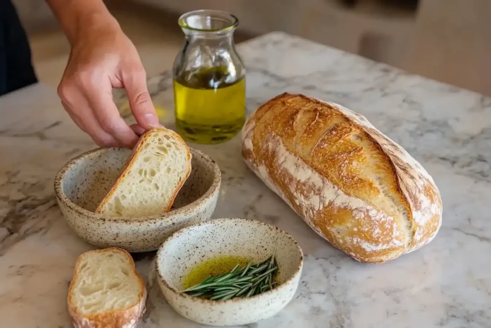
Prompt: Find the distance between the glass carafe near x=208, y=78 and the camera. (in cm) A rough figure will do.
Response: 93 centimetres

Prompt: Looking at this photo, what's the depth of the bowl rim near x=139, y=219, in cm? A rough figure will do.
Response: 74 centimetres

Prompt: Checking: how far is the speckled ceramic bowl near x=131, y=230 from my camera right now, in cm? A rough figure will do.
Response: 74 centimetres

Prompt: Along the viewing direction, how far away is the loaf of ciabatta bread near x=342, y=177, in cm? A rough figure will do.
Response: 77 centimetres

